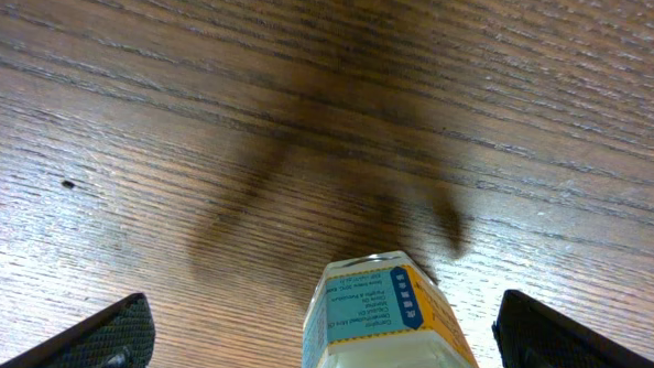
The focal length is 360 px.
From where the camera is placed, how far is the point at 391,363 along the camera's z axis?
0.225 feet

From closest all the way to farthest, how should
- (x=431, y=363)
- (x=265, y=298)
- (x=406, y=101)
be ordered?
(x=431, y=363), (x=406, y=101), (x=265, y=298)

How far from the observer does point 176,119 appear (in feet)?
0.305

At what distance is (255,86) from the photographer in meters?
0.090

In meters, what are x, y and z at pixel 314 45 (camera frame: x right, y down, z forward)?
(-0.003, -0.033, 0.086)

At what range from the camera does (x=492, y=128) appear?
0.310 ft

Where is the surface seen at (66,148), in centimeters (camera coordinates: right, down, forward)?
(-7.0, -1.0, 9.5)

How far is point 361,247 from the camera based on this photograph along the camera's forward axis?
107 millimetres

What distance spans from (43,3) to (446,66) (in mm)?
97

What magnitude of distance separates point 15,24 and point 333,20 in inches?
2.97

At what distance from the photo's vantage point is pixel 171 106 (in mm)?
92

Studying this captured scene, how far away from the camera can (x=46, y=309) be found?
4.57 inches

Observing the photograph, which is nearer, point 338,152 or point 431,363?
point 431,363

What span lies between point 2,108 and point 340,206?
9.2 cm

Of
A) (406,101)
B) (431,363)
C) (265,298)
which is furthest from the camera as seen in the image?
(265,298)

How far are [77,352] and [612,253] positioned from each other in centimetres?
14.3

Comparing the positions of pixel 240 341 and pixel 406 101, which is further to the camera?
pixel 240 341

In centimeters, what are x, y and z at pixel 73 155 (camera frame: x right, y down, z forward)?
(-6.9, -0.8, 9.6)

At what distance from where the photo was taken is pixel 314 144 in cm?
9.5

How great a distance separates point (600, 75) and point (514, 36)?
0.083 ft

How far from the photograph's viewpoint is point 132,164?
0.097 meters

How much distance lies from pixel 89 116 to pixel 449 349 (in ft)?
0.338

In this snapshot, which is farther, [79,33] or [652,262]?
[652,262]
